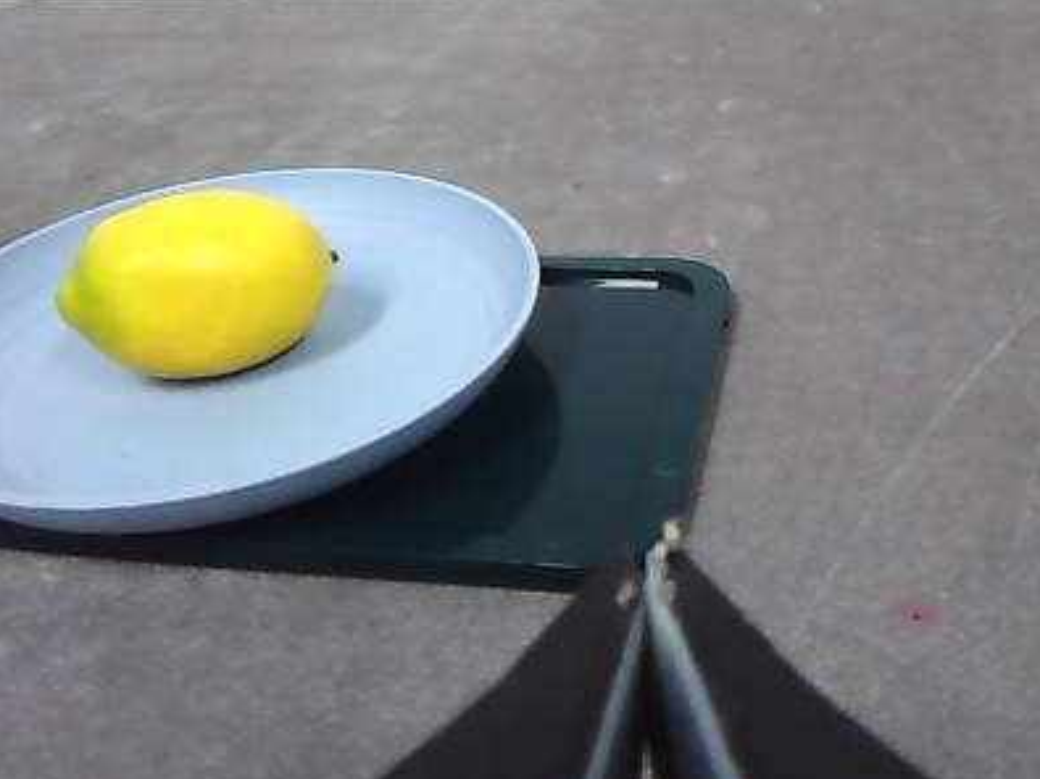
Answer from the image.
To shove the lemon toward the middle of the image, which side of it do you press on, left or right?
[A] left
[B] right
A
After a horizontal flip (left swapped with right), which half of the image would the lemon be in, left or right?
[A] right
[B] left
A
